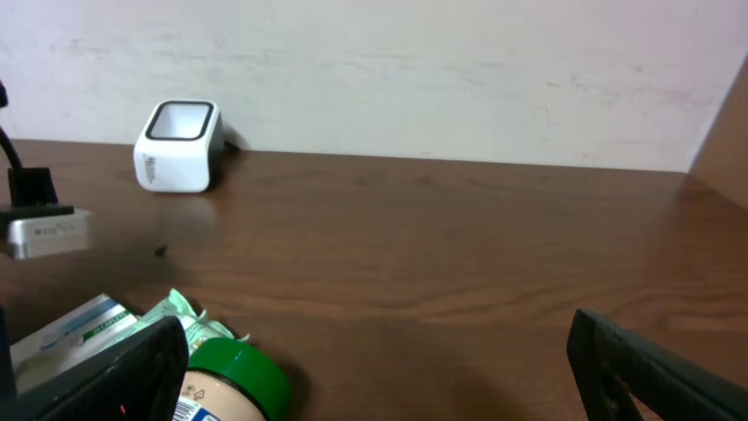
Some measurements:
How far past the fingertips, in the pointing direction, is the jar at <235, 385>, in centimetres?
6.8 centimetres

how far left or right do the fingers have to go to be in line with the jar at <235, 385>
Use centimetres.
left by 7.0 centimetres

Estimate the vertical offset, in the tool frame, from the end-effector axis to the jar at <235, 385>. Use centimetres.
down by 9.3 centimetres

